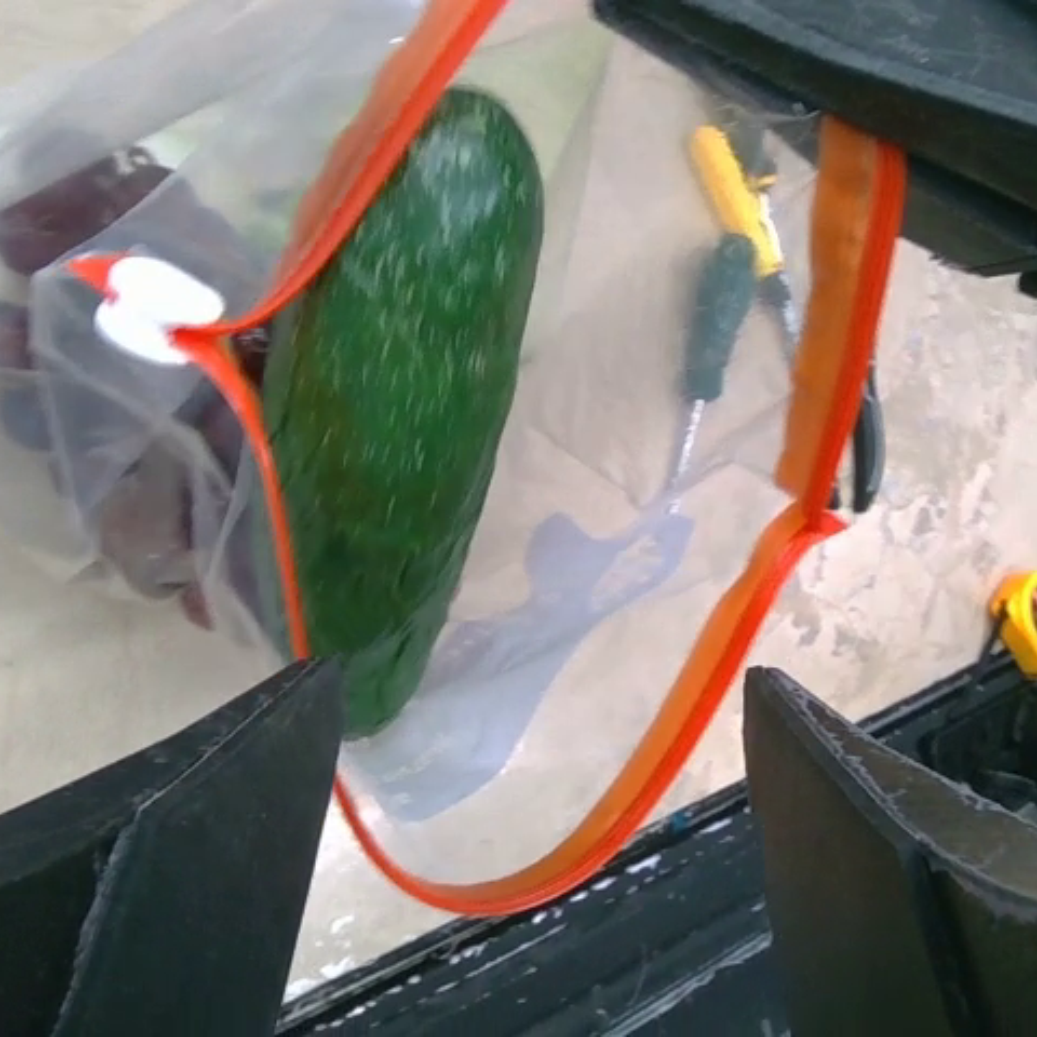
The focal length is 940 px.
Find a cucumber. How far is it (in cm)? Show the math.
Position in the image: (400, 335)
Endpoints: (263, 373), (499, 437)
Span in pixels = sqrt((499 - 263)**2 + (437 - 373)**2) = 245 px
Physical span ~ 3.9 cm
Depth = focal length * physical span / span in pixels = 940 * 3.9 / 245 = 15.0 cm
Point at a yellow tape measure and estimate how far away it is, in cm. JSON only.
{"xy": [1029, 605], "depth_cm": 59.1}
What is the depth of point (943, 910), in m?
0.067
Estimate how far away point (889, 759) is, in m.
0.100
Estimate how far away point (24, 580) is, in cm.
30.1
